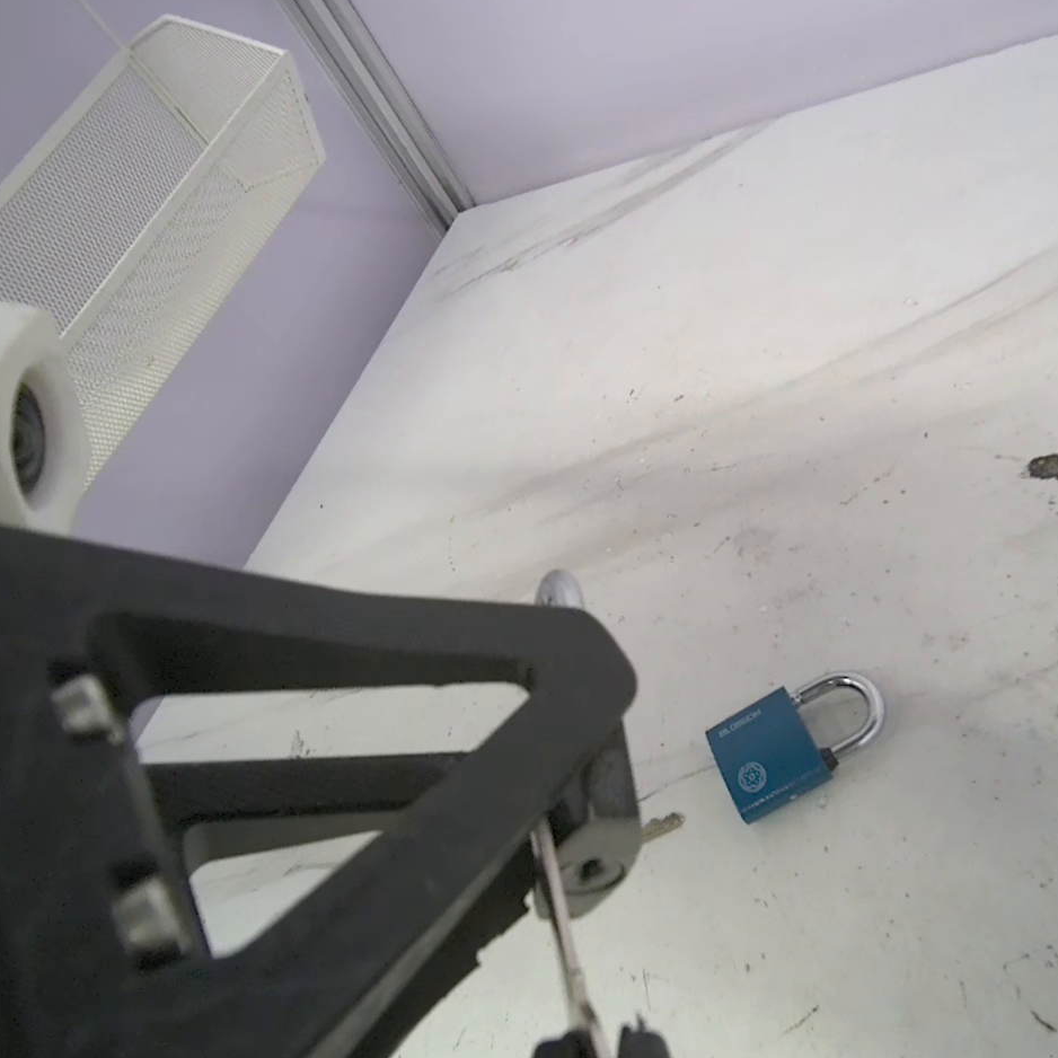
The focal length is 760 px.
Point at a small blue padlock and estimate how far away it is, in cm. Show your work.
Pixel: (767, 754)
Endpoints: (775, 690), (825, 783)
Size in pixels = √((825 − 775)² + (783 − 690)²) = 106 px
Actual size ≈ 3.6 cm
Depth = focal length × actual size ÷ size in pixels = 760 × 3.6 ÷ 106 = 25.8 cm
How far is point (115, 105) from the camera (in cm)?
48.9
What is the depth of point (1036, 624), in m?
0.261
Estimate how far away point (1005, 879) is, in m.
0.229
